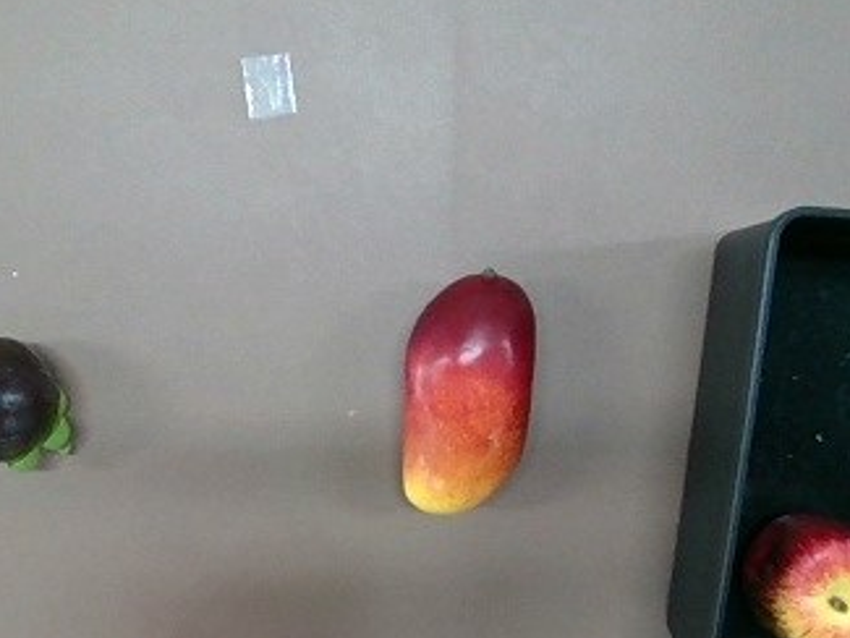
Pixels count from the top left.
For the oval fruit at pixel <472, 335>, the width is 60 millimeters.
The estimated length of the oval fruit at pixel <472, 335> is 114 millimeters.
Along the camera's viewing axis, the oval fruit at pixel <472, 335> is 475 millimeters out.
